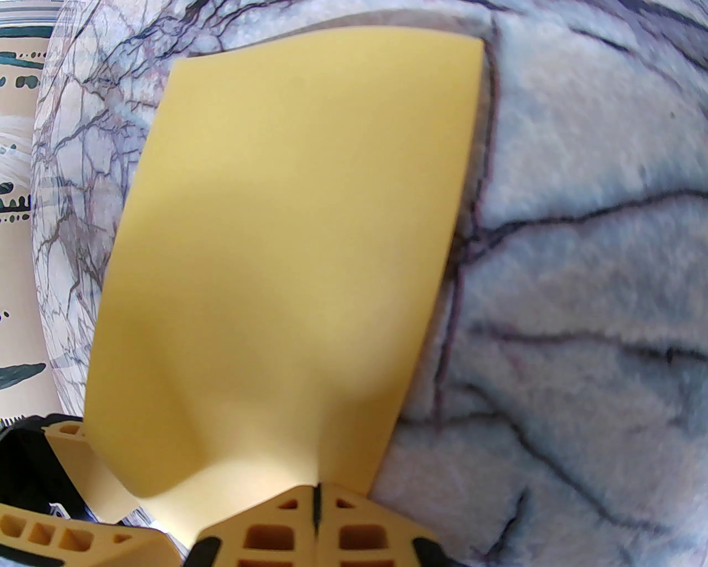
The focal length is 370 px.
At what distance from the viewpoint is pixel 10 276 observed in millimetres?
406

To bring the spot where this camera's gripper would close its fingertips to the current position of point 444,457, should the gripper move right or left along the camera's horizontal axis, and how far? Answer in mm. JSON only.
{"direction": "right", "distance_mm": 23}

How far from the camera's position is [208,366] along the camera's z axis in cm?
10.2

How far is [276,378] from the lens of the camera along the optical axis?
0.292 ft

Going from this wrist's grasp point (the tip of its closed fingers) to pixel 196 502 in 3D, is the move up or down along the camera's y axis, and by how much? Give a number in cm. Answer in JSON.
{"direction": "down", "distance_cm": 3.1}

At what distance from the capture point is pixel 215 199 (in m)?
0.09

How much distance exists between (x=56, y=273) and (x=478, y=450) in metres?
0.35

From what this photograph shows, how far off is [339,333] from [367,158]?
0.115ft

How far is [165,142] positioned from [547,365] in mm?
116

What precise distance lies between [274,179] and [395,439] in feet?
0.21

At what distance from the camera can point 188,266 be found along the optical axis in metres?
0.10

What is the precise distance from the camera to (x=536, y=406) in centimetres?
5.5

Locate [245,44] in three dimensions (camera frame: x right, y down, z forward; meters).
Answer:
(-0.020, -0.065, 0.082)

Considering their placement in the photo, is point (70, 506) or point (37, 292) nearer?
point (70, 506)

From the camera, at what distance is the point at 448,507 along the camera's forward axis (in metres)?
0.07

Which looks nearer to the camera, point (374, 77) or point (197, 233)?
point (374, 77)

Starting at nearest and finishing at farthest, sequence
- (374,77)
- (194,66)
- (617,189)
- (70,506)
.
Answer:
(617,189)
(374,77)
(194,66)
(70,506)

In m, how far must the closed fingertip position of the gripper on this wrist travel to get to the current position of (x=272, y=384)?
0.03

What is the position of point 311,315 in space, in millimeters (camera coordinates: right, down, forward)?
(-2, 6, 79)

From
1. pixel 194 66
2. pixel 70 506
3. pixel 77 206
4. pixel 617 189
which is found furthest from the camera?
pixel 77 206

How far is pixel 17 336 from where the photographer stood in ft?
1.41

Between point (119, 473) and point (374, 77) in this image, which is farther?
point (119, 473)

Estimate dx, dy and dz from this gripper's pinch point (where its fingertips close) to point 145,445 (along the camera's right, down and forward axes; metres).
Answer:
(-0.061, 0.005, 0.016)

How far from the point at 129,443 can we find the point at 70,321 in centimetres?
21.1

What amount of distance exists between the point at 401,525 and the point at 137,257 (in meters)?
0.11

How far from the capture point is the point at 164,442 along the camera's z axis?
10.8 cm

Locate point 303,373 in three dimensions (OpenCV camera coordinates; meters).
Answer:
(-0.004, 0.020, 0.084)
